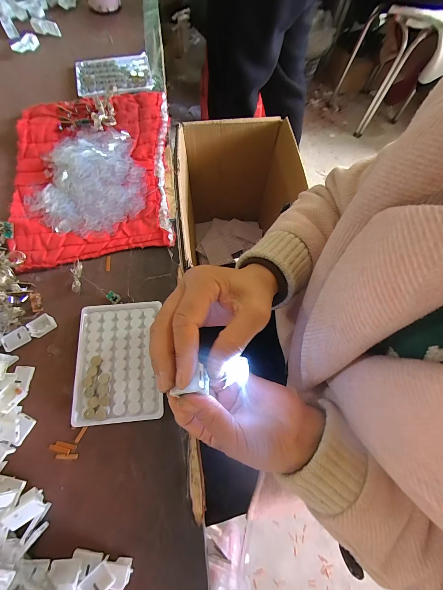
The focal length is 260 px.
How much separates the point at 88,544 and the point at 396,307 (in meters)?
0.34

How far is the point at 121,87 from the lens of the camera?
1.473 feet

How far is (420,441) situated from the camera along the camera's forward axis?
167 millimetres

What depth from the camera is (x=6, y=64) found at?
0.48m

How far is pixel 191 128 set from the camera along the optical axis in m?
0.75

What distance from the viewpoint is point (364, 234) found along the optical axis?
19.7cm

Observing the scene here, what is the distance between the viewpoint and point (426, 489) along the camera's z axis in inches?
6.36

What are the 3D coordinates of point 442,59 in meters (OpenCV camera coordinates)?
(0.960, -1.025, 1.112)

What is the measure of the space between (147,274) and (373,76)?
6.490 feet

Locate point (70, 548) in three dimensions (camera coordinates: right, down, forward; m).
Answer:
(-0.141, 0.237, 0.239)

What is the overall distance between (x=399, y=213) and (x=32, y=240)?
1.344 feet

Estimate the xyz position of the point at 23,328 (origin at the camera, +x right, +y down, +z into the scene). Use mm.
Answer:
(-232, 39, 300)

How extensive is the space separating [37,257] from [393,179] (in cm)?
39.4

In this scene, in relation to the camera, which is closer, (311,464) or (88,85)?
(311,464)

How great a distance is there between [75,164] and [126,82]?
21.4cm

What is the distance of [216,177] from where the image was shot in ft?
3.11

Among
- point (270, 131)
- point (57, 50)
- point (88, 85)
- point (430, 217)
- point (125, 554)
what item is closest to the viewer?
point (430, 217)

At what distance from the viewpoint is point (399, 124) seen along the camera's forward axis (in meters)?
1.47

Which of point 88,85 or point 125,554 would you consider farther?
point 88,85

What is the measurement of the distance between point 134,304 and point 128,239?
0.10m

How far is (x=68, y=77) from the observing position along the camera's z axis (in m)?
0.49

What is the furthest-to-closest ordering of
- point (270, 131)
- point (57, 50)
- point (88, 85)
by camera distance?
point (270, 131) → point (57, 50) → point (88, 85)

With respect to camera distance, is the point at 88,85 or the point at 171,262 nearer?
the point at 171,262
